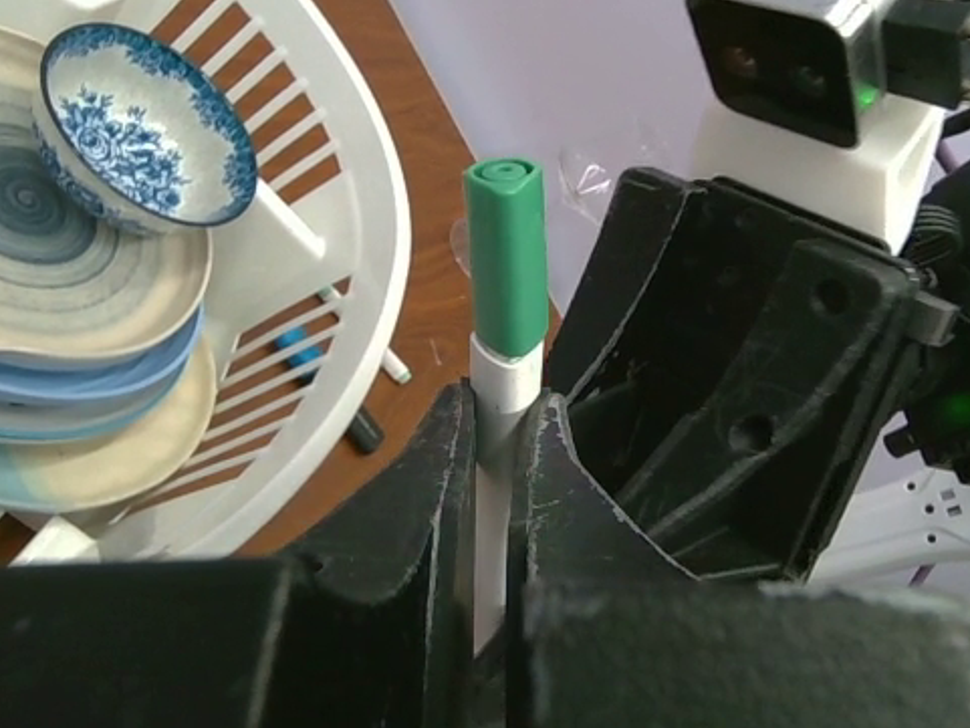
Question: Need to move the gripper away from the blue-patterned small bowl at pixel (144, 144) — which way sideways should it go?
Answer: Right

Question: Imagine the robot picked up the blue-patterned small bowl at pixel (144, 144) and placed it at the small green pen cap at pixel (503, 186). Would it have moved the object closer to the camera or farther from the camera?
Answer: Closer

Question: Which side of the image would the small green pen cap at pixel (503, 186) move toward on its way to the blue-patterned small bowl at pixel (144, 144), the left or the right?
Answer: Left

